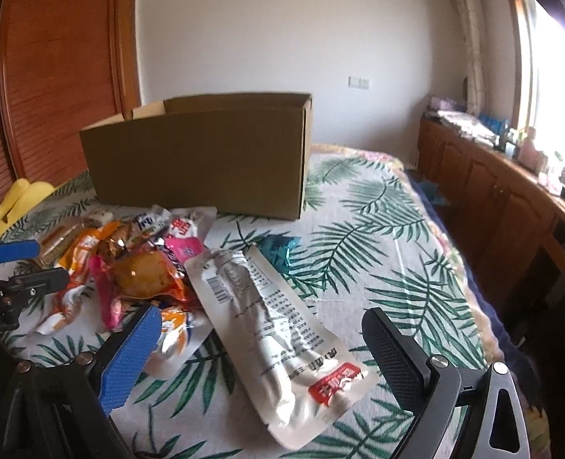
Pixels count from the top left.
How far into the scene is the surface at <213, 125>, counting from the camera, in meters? Around 0.221 m.
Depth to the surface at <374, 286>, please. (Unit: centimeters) It's roughly 20.0 cm from the lens.
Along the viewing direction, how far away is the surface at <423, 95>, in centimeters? It's 166.8 cm away.
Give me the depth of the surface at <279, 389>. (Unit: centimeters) Around 11.6 cm.
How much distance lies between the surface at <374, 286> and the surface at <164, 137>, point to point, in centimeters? The distance is about 25.4 cm.
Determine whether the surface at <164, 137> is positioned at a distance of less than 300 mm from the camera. Yes.
